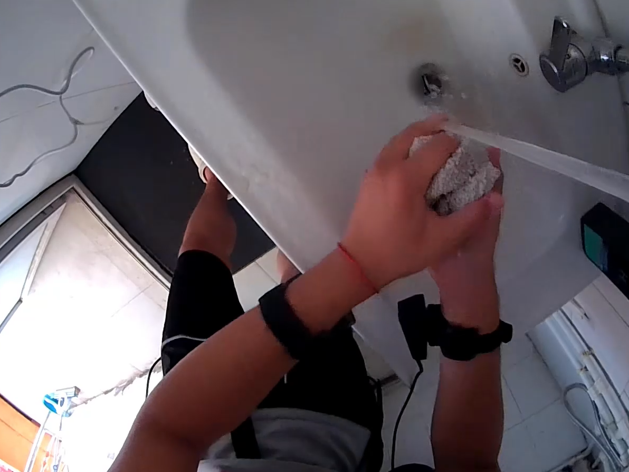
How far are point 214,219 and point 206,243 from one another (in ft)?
0.39

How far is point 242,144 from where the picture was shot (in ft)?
0.94

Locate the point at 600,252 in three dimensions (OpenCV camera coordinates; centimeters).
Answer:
(40.7, 1.9, 32.5)

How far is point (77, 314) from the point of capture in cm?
141.8

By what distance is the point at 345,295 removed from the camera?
24.3 cm

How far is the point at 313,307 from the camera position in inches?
9.57

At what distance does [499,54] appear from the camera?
11.55 inches

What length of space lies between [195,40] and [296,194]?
180 mm

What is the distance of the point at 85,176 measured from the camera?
1024mm

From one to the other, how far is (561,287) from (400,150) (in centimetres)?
42.7

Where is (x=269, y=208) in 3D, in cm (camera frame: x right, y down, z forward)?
(-4.5, -2.7, 31.6)

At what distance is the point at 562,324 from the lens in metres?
0.81

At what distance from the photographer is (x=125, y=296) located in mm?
1334

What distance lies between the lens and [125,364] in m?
1.63

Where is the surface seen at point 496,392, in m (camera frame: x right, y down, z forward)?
(0.193, 0.164, 0.273)
